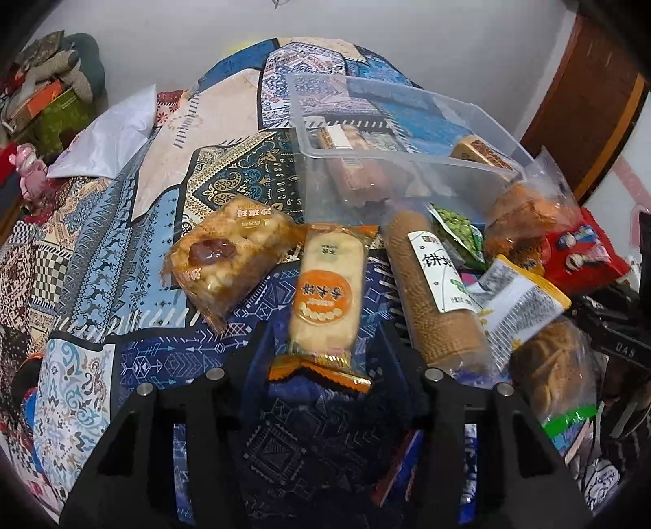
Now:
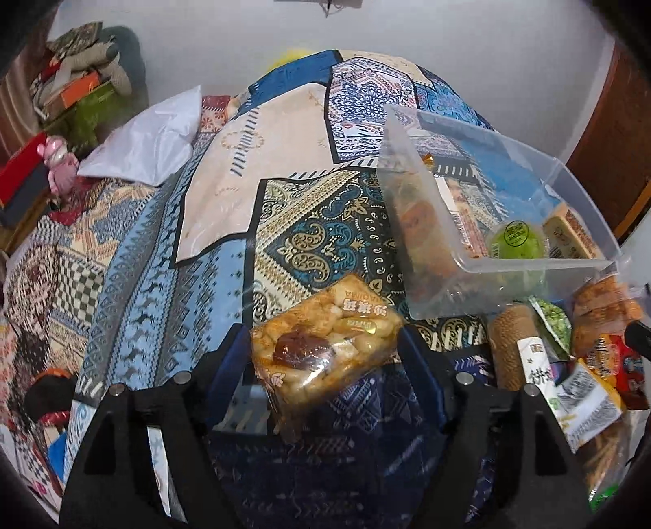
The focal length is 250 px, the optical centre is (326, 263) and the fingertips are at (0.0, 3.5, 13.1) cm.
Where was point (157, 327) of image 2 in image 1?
[114, 271]
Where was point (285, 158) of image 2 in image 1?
[218, 132]
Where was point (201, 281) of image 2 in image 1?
[146, 225]
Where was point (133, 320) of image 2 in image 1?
[96, 268]
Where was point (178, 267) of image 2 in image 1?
[132, 225]
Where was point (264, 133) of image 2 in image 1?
[203, 114]
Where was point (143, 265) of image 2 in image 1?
[106, 228]
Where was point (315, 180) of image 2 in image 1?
[240, 143]
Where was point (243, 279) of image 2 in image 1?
[175, 215]
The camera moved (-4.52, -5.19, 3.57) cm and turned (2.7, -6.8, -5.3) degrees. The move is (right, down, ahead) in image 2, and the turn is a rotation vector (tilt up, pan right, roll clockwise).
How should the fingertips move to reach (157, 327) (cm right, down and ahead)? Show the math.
Match in image 1: (114, 271)
Lens distortion: too large to triangulate
Depth ~ 16.2 cm
Right of the camera ~ -13.5 cm
Down from the camera ~ 5.1 cm
From the fingertips = (right, down, depth) - fingertips = (-13.5, 5.1, 16.2) - (0.0, 3.5, 13.1) = (-13.5, 1.6, 3.1) cm
Would the fingertips close on that exact spot? no
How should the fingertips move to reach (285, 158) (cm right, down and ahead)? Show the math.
Match in image 1: (218, 132)
Lens distortion: too large to triangulate
Depth ~ 25.1 cm
Right of the camera ~ -4.4 cm
Down from the camera ~ -11.3 cm
From the fingertips = (right, down, depth) - fingertips = (-4.4, -11.3, 25.1) - (0.0, 3.5, 13.1) = (-4.4, -14.8, 12.0) cm
Would the fingertips close on that exact spot? no
